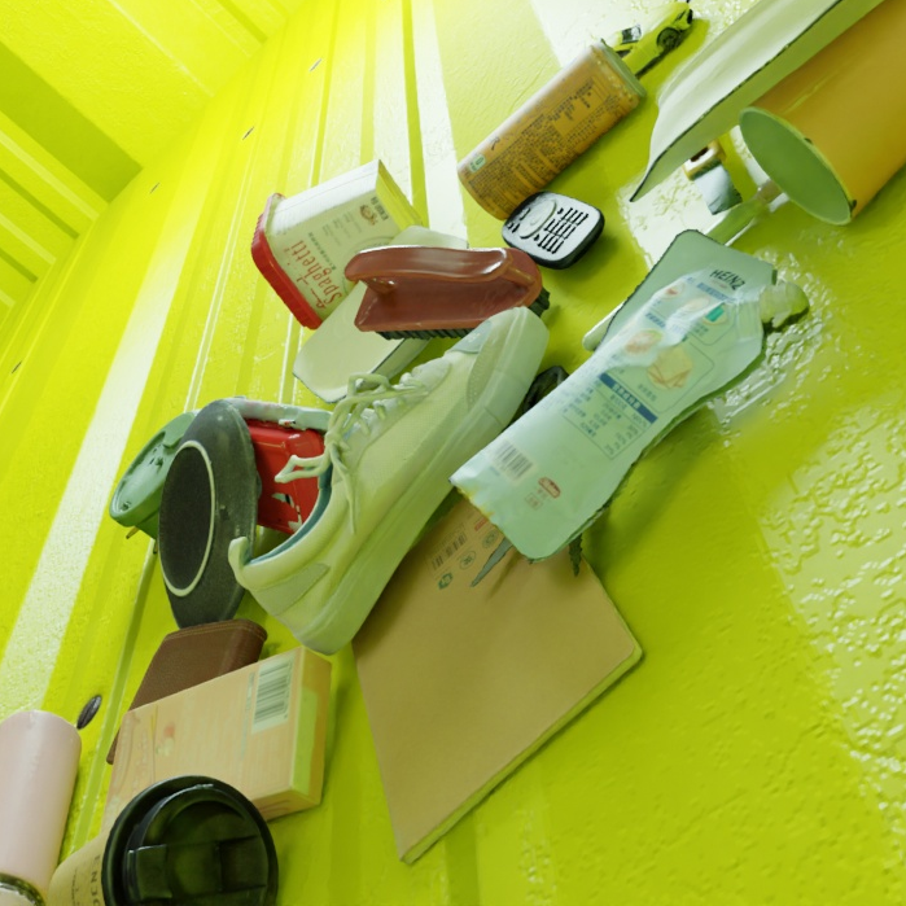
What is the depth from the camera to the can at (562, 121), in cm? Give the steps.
Edge pixels: (475, 201), (628, 66)
Physical span parallel to the image plane ≈ 15.5 cm
Span in the image = sqrt((628 - 475)^2 + (201 - 66)^2) = 204 px
Focal length ≈ 1190 px
Distance = focal length * physical span / span in the image = 1190 * 15.5 / 204 = 90.4 cm
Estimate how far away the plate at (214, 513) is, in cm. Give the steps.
Edge pixels: (219, 400), (193, 626)
Physical span parallel to the image plane ≈ 16.5 cm
Span in the image = sqrt((219 - 193)^2 + (626 - 400)^2) = 227 px
Distance = focal length * physical span / span in the image = 1190 * 16.5 / 227 = 86.5 cm
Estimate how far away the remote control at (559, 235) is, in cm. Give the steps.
Edge pixels: (519, 206), (589, 249)
Physical span parallel to the image plane ≈ 5.7 cm
Span in the image = sqrt((589 - 519)^2 + (249 - 206)^2) = 82 px
Distance = focal length * physical span / span in the image = 1190 * 5.7 / 82 = 82.7 cm
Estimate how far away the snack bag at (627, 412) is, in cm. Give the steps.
Edge pixels: (766, 261), (503, 540)
Physical span parallel to the image plane ≈ 19.2 cm
Span in the image = sqrt((766 - 503)^2 + (540 - 261)^2) = 383 px
Distance = focal length * physical span / span in the image = 1190 * 19.2 / 383 = 59.7 cm
